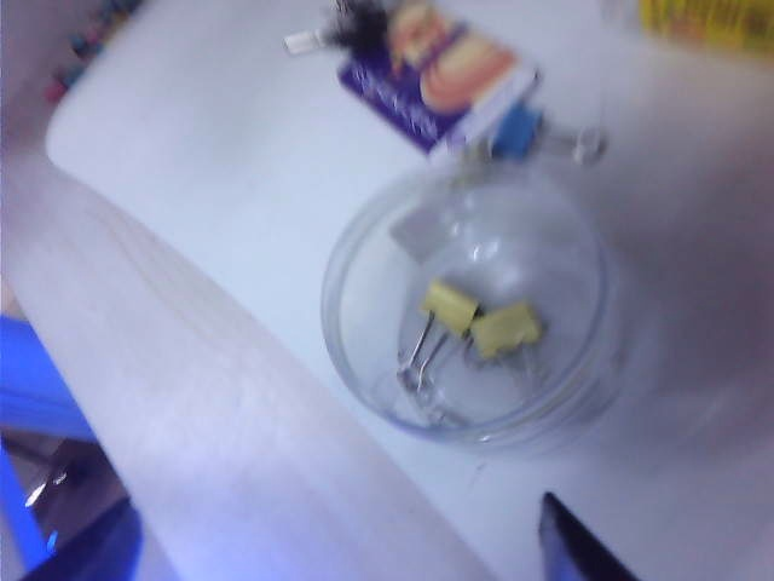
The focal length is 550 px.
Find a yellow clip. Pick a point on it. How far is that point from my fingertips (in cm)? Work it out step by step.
Where the fingertips would meet: pixel (342, 503), depth: about 9.6 cm
Yellow clip: pixel (498, 332), depth: about 22.6 cm
Ahead = object depth - fingertip depth = 22.6 - 9.6 = 13.0 cm
Right of the fingertips: about 5.2 cm
Down from the fingertips: about -1.9 cm
Total distance = sqrt(ahead^2 + right^2 + down^2) = sqrt(13.0^2 + 5.2^2 + (-1.9)^2) = 14.1 cm
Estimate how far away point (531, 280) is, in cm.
23.9
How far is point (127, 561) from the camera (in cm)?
9.0
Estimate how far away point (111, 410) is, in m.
0.400
